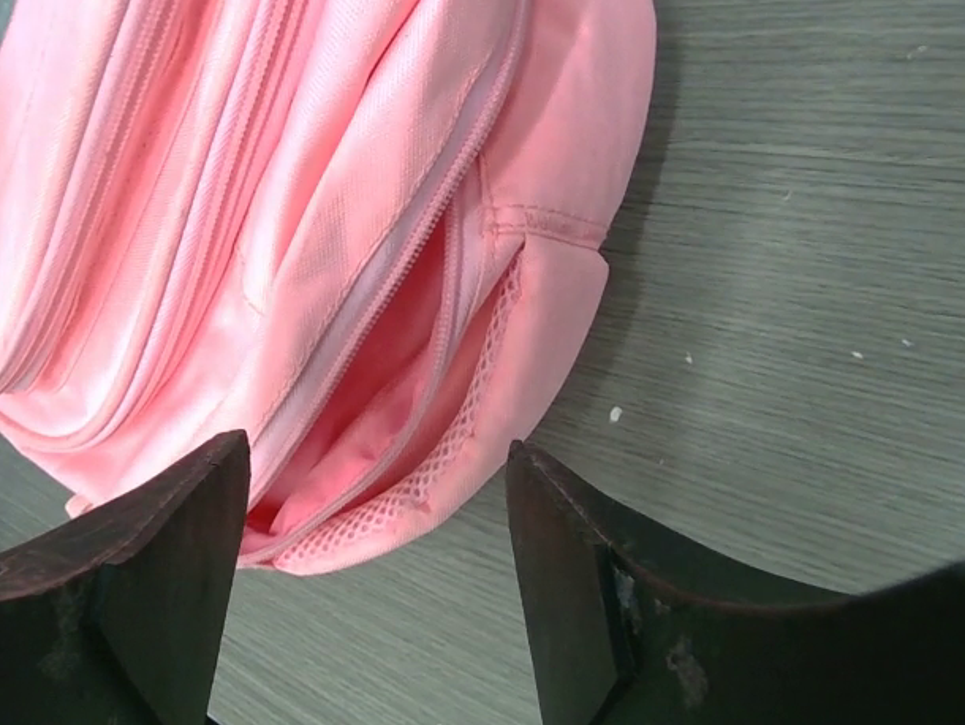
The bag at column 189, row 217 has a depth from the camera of 17.4cm.
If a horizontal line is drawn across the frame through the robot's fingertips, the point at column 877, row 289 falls above it.
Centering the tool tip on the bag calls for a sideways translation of 4.8cm to the left.
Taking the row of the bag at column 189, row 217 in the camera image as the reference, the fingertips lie below it.
